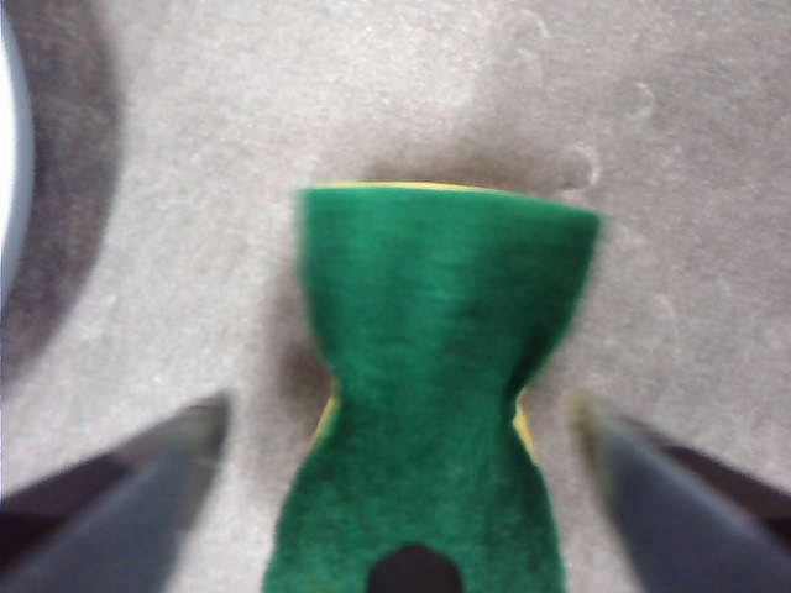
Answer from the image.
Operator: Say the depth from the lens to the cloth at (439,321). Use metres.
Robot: about 0.116 m
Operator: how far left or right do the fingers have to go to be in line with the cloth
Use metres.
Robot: 0.007 m right
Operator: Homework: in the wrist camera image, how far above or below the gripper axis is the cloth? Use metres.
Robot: 0.025 m up
